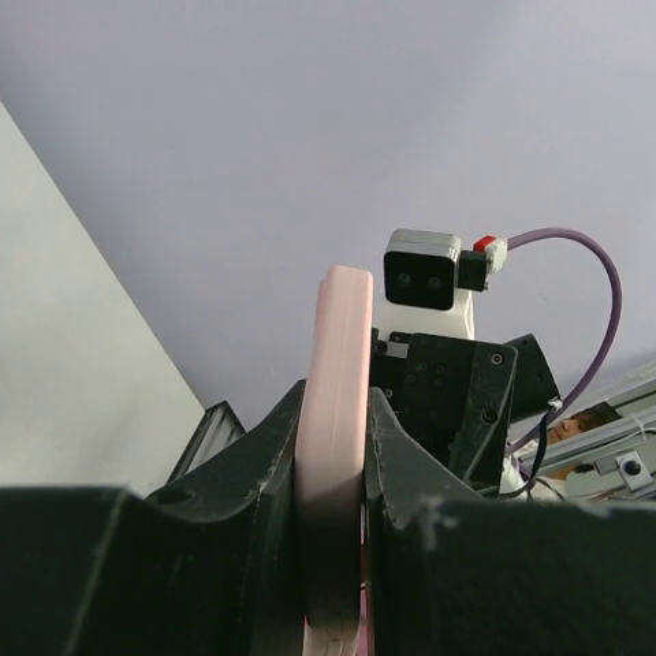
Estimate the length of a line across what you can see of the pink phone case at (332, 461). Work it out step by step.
True span ≈ 1.2 cm
Edges: (296, 460), (364, 462)
Apparent span = sqrt((364 - 296)^2 + (462 - 460)^2) = 68 px
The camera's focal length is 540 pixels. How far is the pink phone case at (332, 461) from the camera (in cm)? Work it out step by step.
Depth = focal length * true span / apparent span = 540 * 1.2 / 68 = 9.5 cm
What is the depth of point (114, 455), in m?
0.60
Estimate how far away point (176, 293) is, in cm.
80.6
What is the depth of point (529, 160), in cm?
76.7
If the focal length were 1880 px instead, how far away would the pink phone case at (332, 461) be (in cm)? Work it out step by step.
Depth = focal length * true span / apparent span = 1880 * 1.2 / 68 = 33.2 cm
